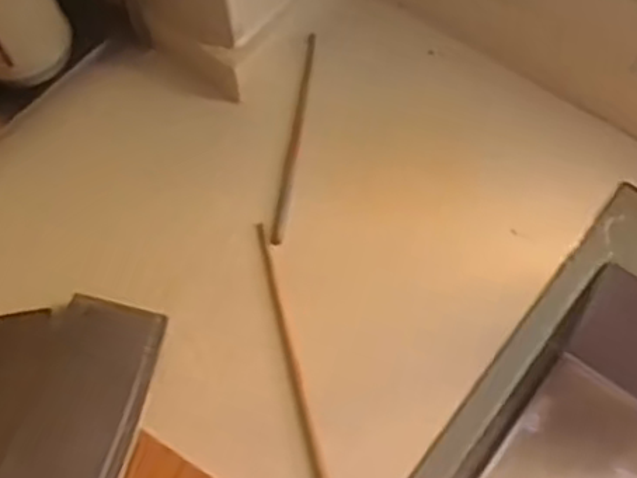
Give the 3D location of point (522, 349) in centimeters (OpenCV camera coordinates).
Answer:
(16.4, 8.8, 69.4)

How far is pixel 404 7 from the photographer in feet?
2.782

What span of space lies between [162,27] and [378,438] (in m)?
0.431

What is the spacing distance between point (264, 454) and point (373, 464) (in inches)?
3.30

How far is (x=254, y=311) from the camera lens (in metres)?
0.724

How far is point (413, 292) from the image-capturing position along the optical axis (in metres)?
0.742

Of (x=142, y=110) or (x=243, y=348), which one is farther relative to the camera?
(x=142, y=110)

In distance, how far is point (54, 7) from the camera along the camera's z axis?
756 millimetres

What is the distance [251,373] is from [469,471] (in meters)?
0.249

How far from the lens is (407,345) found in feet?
2.367

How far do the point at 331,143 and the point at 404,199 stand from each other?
0.085 metres

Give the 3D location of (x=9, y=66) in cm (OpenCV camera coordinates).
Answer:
(-26.8, -15.0, 73.8)

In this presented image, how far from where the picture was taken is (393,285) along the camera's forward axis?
74.5 centimetres

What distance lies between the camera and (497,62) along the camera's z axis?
813 mm

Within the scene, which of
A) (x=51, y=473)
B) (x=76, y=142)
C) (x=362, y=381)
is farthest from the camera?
(x=76, y=142)

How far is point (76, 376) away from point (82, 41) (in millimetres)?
316

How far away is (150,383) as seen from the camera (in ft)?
2.251

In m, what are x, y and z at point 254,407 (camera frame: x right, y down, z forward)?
(-0.050, 0.131, 0.684)

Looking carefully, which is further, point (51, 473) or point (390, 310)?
point (390, 310)

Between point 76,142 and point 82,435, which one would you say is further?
point 76,142

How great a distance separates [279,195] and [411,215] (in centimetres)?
12.0

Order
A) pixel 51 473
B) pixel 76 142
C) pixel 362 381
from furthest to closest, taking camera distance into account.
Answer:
pixel 76 142
pixel 362 381
pixel 51 473

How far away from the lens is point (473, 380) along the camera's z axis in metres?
0.704
